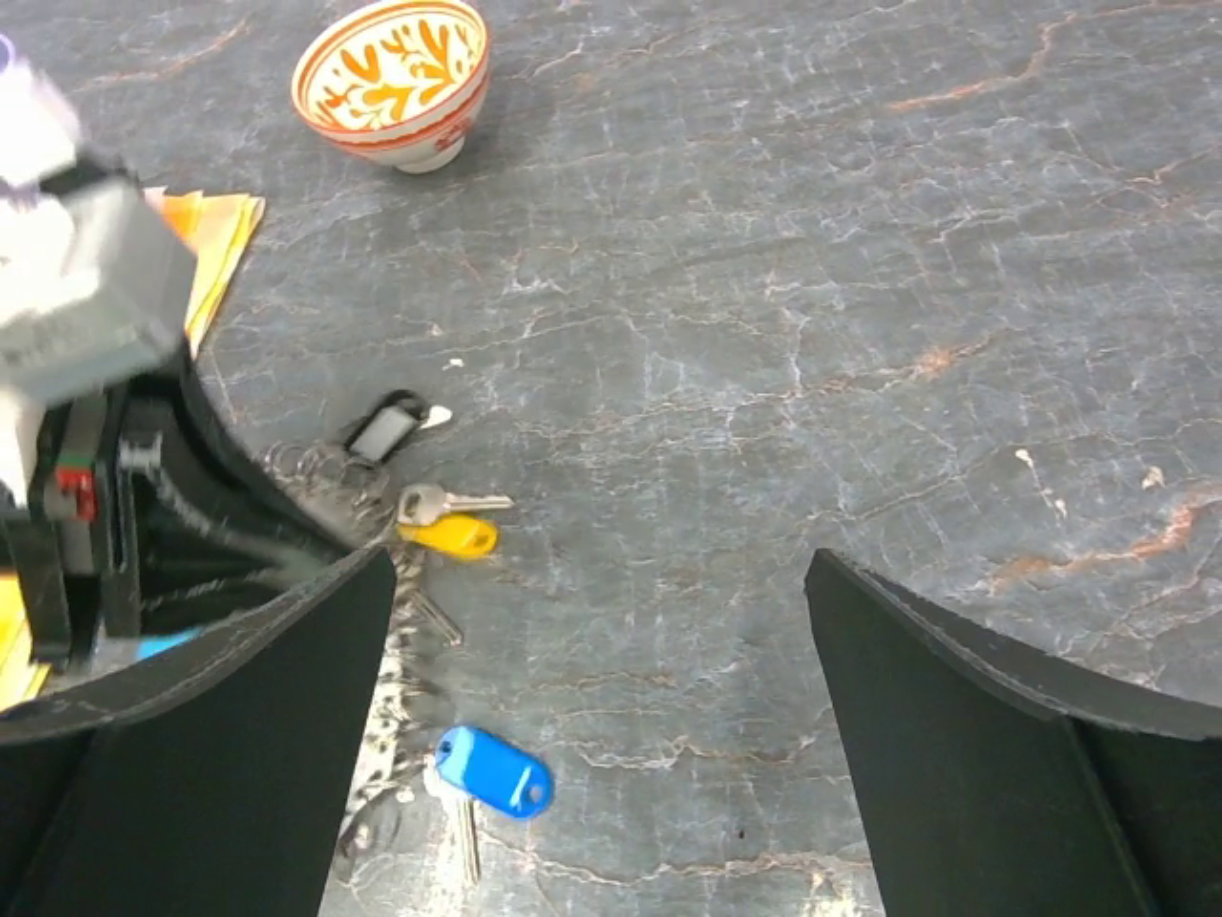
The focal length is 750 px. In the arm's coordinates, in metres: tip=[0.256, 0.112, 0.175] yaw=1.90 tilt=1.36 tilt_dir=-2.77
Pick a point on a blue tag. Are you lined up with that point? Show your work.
Blue tag: at (478, 763)
Going straight down, the gripper lands at: (679, 706)
Offset right in the image ≈ -0.079 m
Offset up in the image ≈ -0.020 m
Image right, in the arm's axes = (cos(yaw), sin(yaw)) = (cos(1.90), sin(1.90)) = (-0.323, 0.946)
Image up, in the arm's axes = (-sin(yaw), cos(yaw)) = (-0.946, -0.323)
Move = offset right × image right + offset up × image up = -0.079 × (-0.323, 0.946) + (-0.020) × (-0.946, -0.323) = (0.044, -0.068) m
Target = tip + move = (0.256, 0.112) + (0.044, -0.068) = (0.300, 0.044) m
Length of the move = √(0.044² + (-0.068)²) = 0.081 m
Lined up (within 0.02 m)? 0.081 ≥ 0.02, so no
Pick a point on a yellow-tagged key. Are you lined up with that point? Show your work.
Yellow-tagged key: at (461, 535)
Going straight down, the gripper lands at: (679, 706)
Offset right in the image ≈ -0.093 m
Offset up in the image ≈ 0.074 m
Image right, in the arm's axes = (cos(yaw), sin(yaw)) = (cos(1.90), sin(1.90)) = (-0.323, 0.946)
Image up, in the arm's axes = (-sin(yaw), cos(yaw)) = (-0.946, -0.323)
Move = offset right × image right + offset up × image up = -0.093 × (-0.323, 0.946) + 0.074 × (-0.946, -0.323) = (-0.040, -0.112) m
Target = tip + move = (0.256, 0.112) + (-0.040, -0.112) = (0.216, 0.000) m
Length of the move = √((-0.040)² + (-0.112)²) = 0.119 m
Lined up (within 0.02 m)? 0.119 ≥ 0.02, so no
